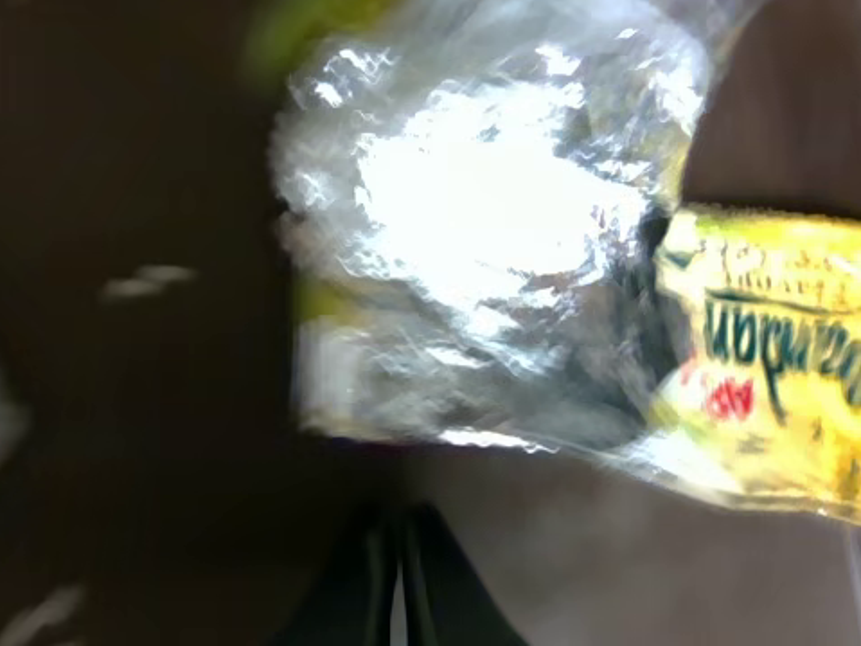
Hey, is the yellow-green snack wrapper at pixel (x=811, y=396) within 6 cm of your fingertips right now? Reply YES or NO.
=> NO
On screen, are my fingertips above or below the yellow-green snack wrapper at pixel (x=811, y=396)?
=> below
